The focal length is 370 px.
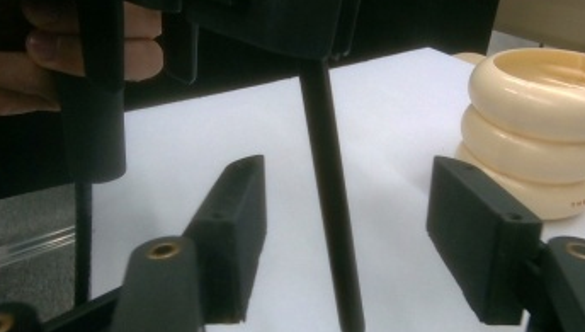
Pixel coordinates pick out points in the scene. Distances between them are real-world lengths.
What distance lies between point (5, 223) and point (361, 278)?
1564mm

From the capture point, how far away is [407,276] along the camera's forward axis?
22.6 centimetres

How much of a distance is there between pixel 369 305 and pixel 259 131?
0.223m

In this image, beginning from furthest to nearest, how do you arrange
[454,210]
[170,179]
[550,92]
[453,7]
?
[453,7], [170,179], [550,92], [454,210]

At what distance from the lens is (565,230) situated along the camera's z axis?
244 mm

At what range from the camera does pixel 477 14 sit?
1.063 metres

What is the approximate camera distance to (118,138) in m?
0.171

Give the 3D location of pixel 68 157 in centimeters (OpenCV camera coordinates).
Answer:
(-9.8, -0.4, 16.7)

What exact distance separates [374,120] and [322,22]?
0.324m

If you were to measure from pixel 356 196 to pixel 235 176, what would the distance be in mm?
211

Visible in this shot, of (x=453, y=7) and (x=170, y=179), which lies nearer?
(x=170, y=179)

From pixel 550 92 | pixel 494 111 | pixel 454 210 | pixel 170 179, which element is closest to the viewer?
pixel 454 210

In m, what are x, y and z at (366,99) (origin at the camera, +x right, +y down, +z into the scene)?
(0.088, -0.079, 0.433)

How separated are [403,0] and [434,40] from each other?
7.19 inches

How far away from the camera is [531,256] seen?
0.230 ft

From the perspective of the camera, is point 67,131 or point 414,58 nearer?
point 67,131

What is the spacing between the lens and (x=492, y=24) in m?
1.113

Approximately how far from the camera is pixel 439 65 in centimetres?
50.5

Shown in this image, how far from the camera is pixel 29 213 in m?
1.406

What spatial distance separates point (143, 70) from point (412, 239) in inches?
7.66

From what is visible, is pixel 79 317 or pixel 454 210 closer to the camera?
pixel 79 317

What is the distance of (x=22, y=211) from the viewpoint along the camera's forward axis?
4.662 feet

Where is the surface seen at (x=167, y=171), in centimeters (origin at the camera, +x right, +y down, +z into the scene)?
(-11.2, 0.4, 33.9)
